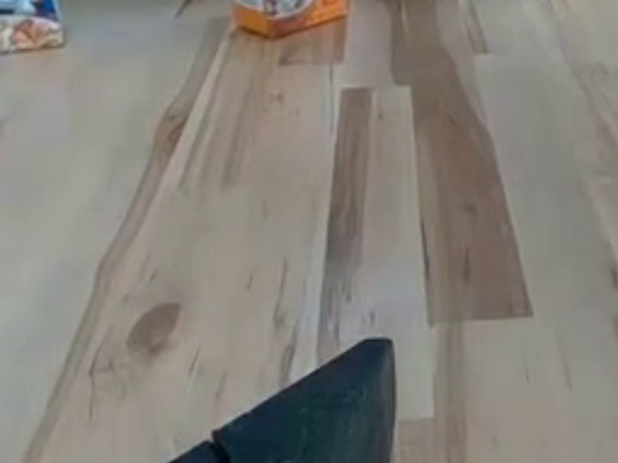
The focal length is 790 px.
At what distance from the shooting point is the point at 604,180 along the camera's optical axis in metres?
0.392

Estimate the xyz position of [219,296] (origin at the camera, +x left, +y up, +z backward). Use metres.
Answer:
(0.035, -0.028, -0.355)

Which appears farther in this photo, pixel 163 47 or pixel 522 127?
pixel 163 47

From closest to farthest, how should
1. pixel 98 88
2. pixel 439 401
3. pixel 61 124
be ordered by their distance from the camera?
pixel 439 401 → pixel 61 124 → pixel 98 88

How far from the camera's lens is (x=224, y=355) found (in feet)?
1.062

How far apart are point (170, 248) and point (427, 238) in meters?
0.118

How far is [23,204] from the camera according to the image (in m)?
0.436

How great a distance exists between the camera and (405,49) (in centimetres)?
55.9

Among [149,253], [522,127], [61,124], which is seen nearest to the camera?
[149,253]

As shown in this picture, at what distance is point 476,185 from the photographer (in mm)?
402

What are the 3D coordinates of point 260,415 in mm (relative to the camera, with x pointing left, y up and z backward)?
(4, -19, -85)

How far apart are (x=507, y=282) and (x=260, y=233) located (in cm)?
12.2

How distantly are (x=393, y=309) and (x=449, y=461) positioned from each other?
8.3 cm

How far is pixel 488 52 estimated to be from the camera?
543 millimetres

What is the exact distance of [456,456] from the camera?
0.263 metres

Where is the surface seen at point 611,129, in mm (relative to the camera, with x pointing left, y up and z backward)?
(-176, 60, -435)

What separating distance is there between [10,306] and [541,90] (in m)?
0.317

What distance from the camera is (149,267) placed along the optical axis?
14.88 inches

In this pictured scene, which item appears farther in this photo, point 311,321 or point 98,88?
point 98,88

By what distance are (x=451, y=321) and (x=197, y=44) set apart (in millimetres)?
350

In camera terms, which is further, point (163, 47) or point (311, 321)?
point (163, 47)

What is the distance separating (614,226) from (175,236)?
0.209m

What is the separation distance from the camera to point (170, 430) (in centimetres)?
29.6
